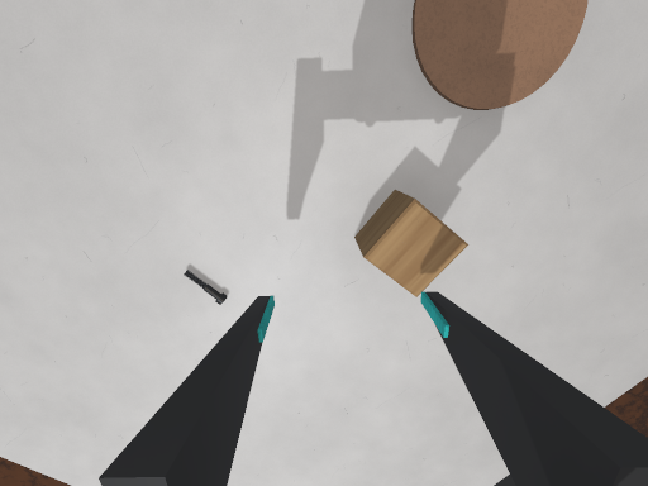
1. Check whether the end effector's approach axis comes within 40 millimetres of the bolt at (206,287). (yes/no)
no
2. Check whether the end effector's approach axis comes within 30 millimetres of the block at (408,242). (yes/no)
no
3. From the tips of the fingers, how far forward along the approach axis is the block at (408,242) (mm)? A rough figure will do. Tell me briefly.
About 14 millimetres.
